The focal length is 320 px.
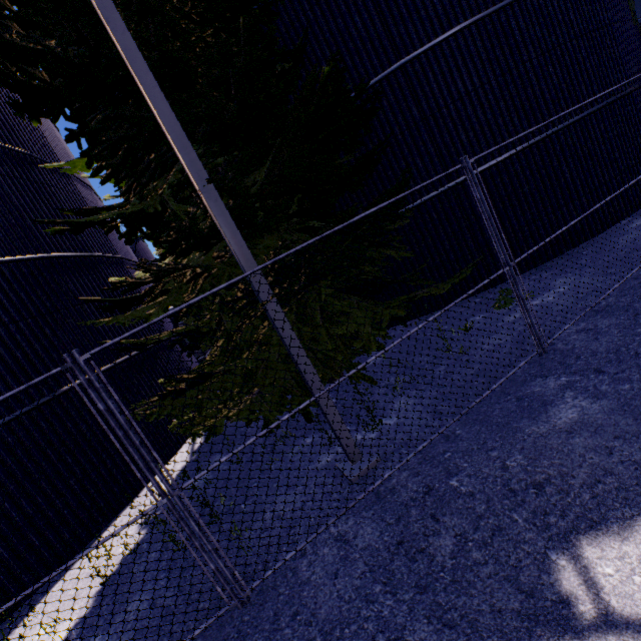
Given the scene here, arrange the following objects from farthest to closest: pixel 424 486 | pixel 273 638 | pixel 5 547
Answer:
pixel 5 547, pixel 424 486, pixel 273 638

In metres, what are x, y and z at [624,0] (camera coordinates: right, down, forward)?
(8.44, -8.88, 8.90)

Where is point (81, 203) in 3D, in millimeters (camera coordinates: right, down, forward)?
(-7628, -3726, 10234)

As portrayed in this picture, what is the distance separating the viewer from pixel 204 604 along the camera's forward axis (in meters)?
3.70

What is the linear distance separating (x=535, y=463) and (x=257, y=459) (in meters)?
4.72

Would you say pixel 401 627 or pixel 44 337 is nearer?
pixel 401 627

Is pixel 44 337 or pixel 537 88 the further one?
pixel 537 88

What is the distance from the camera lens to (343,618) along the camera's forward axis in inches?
114

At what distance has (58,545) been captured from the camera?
616 centimetres

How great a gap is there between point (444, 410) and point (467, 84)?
25.6ft

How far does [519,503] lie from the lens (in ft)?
10.3

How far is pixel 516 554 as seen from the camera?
2889 mm

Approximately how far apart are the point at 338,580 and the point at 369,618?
0.47 metres

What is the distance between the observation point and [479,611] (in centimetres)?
262

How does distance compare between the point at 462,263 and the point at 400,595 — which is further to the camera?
the point at 462,263

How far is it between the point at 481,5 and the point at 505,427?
31.0 ft

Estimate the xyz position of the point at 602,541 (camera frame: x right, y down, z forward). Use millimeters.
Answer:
(2326, 1822, 2645)

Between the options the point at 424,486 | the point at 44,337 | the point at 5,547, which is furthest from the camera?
the point at 44,337

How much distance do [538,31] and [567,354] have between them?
817 centimetres

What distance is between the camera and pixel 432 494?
3621mm

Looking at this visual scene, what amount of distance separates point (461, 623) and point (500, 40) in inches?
426

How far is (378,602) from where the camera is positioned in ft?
9.52

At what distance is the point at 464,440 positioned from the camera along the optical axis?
4078 millimetres
